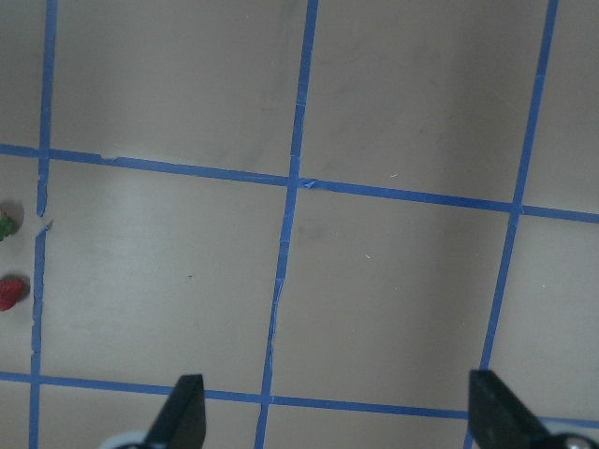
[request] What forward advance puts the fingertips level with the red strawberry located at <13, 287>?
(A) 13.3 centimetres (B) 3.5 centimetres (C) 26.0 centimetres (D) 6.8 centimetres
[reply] (C)
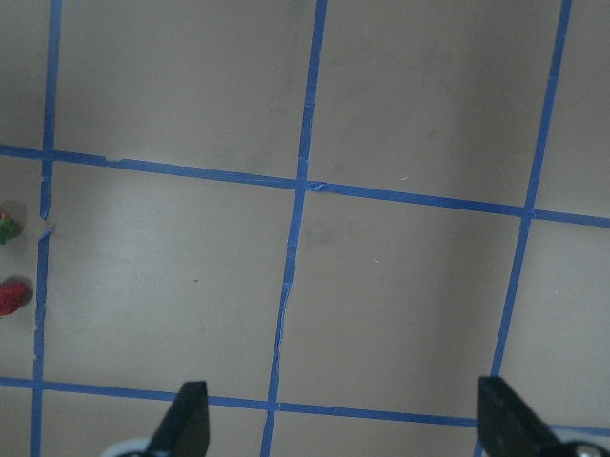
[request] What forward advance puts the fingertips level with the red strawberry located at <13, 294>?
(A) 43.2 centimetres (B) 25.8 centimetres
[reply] (B)
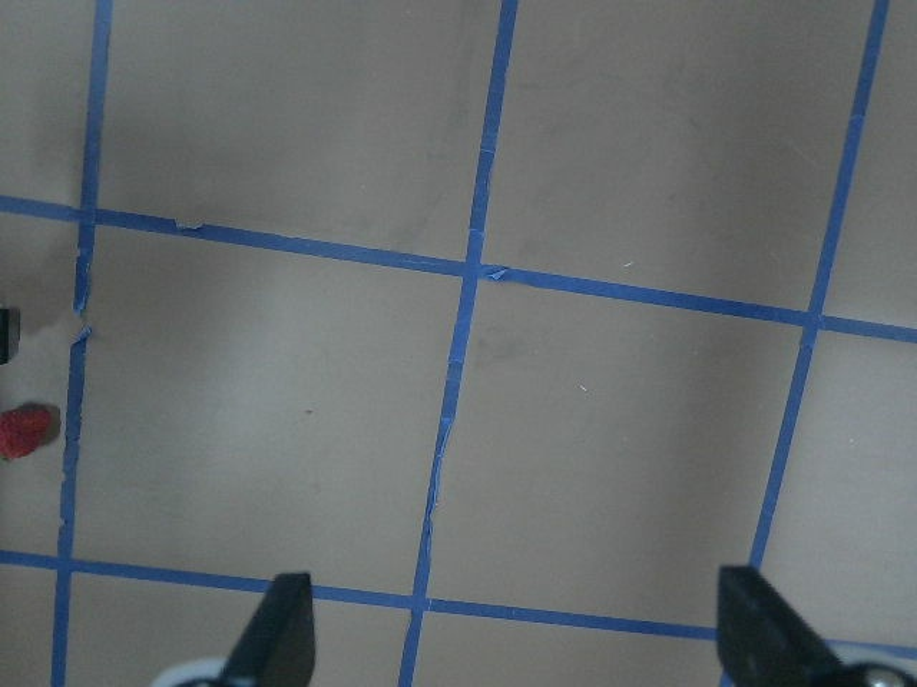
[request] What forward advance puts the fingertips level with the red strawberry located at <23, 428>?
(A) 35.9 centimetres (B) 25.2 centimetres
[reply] (B)
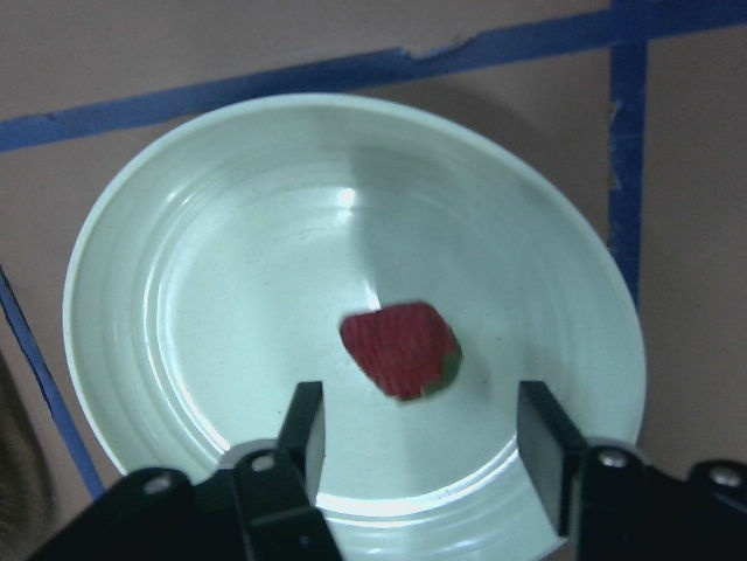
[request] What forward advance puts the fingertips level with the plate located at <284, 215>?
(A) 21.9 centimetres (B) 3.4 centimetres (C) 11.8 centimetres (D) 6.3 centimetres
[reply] (B)
